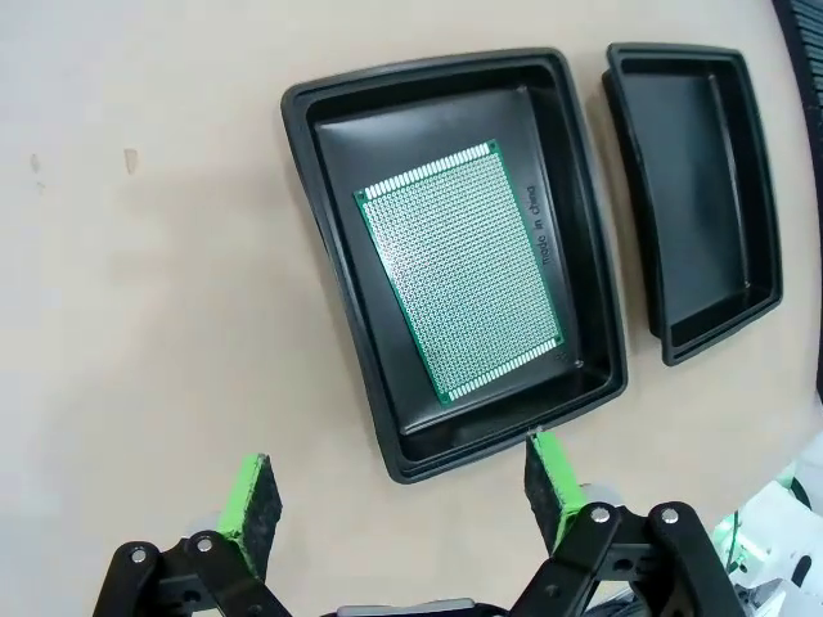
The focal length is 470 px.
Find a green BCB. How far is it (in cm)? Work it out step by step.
Pixel: (462, 269)
Opposite edges: (423, 166), (505, 373)
Size in the image = √((505 − 423)² + (373 − 166)²) = 223 px
True size ≈ 11.8 cm
Depth = focal length × true size ÷ size in the image = 470 × 11.8 ÷ 223 = 24.9 cm
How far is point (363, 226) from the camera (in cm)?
21.9
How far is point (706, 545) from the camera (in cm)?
7.8
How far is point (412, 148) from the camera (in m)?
0.218
